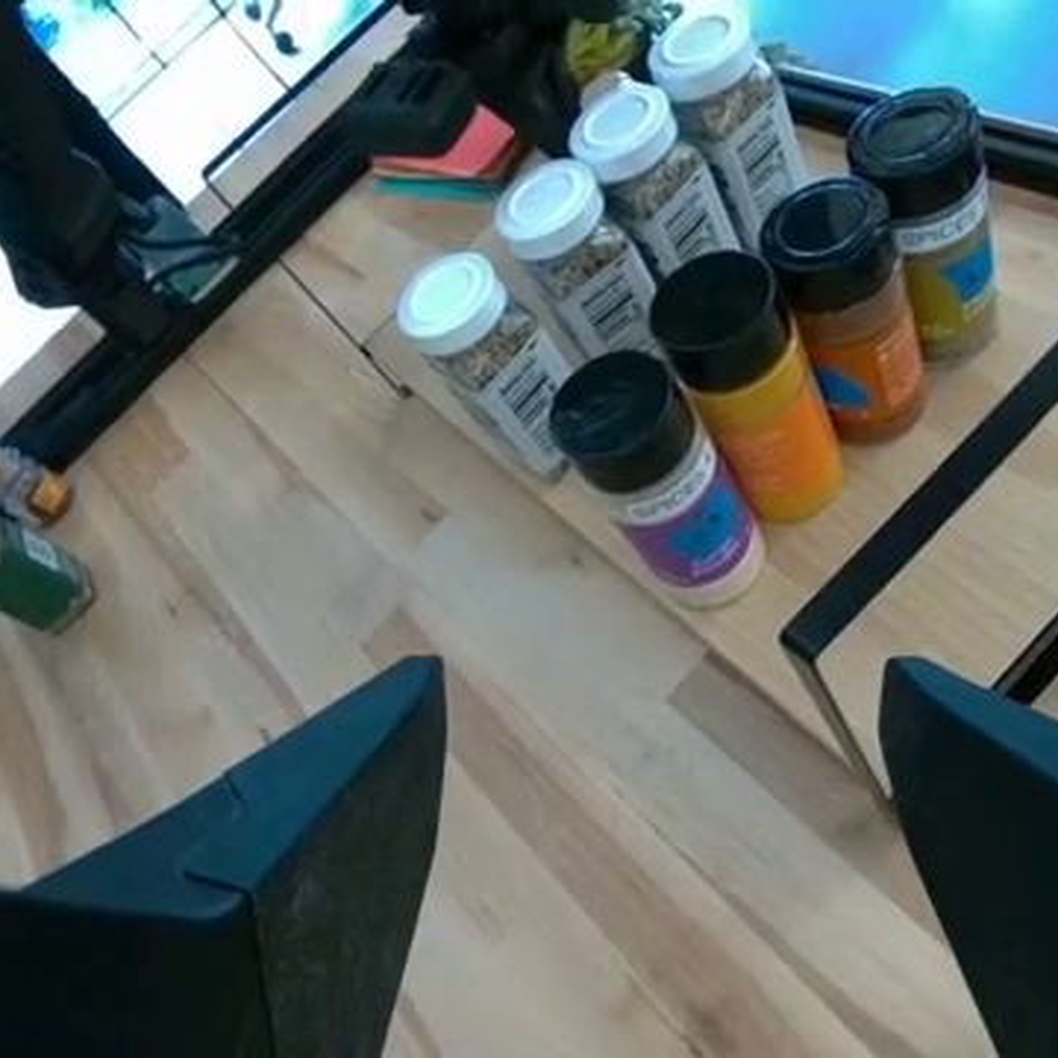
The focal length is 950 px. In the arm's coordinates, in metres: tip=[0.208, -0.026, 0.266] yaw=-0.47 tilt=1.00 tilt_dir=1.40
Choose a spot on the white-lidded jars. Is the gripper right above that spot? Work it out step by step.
White-lidded jars: at (592, 189)
Going straight down, the gripper lands at: (949, 994)
Gap right in the image ≈ -0.065 m
Gap up in the image ≈ 0.281 m
Image right, in the arm's axes = (cos(yaw), sin(yaw)) = (cos(-0.47), sin(-0.47)) = (0.892, -0.453)
Image up, in the arm's axes = (-sin(yaw), cos(yaw)) = (0.453, 0.892)
Move = gap right × image right + gap up × image up = -0.065 × (0.892, -0.453) + 0.281 × (0.453, 0.892) = (0.069, 0.280) m
Target = tip + move = (0.208, -0.026) + (0.069, 0.280) = (0.277, 0.254) m
Distance to move = √(0.069² + 0.280²) = 0.288 m
Lined up (within 0.02 m)? 0.288 ≥ 0.02, so no
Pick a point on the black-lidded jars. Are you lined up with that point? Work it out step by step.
Black-lidded jars: at (768, 339)
Going straight down, the gripper lands at: (949, 994)
Gap right in the image ≈ -0.006 m
Gap up in the image ≈ 0.179 m
Image right, in the arm's axes = (cos(yaw), sin(yaw)) = (cos(-0.47), sin(-0.47)) = (0.892, -0.453)
Image up, in the arm's axes = (-sin(yaw), cos(yaw)) = (0.453, 0.892)
Move = gap right × image right + gap up × image up = -0.006 × (0.892, -0.453) + 0.179 × (0.453, 0.892) = (0.076, 0.162) m
Target = tip + move = (0.208, -0.026) + (0.076, 0.162) = (0.284, 0.136) m
Distance to move = √(0.076² + 0.162²) = 0.179 m
Lined up (within 0.02 m)? 0.179 ≥ 0.02, so no
